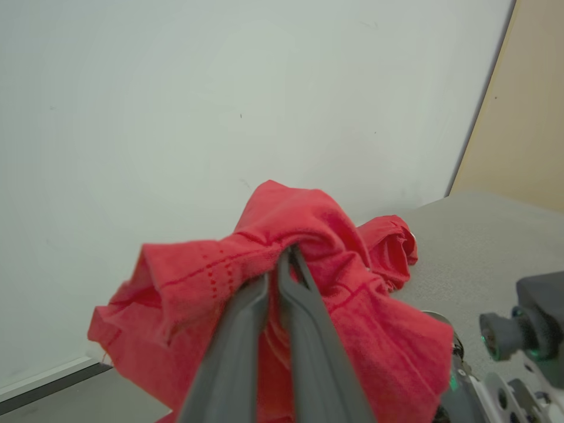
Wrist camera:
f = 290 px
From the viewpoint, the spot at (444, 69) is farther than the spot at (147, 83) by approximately 66 cm.
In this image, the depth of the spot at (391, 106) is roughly 104 cm.
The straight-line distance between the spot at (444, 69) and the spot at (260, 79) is 90 cm.
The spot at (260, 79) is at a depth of 67 cm.
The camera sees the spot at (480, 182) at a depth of 151 cm.
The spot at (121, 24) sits 47 cm from the camera.
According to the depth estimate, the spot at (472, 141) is 151 cm from the camera.
